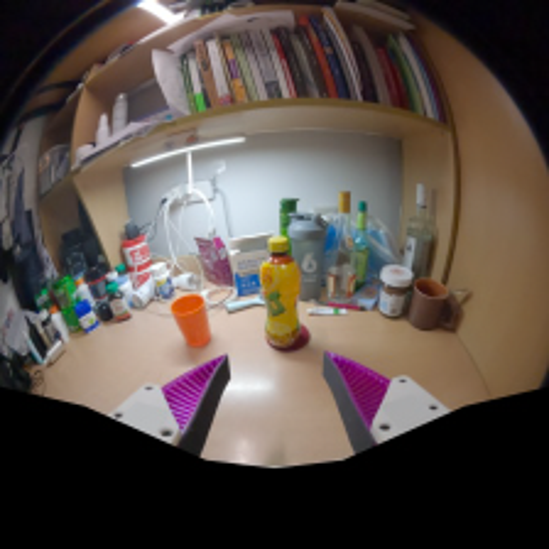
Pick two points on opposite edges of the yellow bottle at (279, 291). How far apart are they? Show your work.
Physical span ≈ 5.7 cm
Edge pixels: (263, 291), (297, 291)
Span in the image = 297 - 263 = 34 px
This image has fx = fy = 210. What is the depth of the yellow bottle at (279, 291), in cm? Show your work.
Depth = focal length · physical span / span in the image = 210 · 5.7 / 34 = 35.2 cm
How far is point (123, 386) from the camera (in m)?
0.30
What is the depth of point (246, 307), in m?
0.55
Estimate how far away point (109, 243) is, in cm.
55.3
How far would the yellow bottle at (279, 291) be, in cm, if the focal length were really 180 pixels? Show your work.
Depth = focal length · physical span / span in the image = 180 · 5.7 / 34 = 30.2 cm
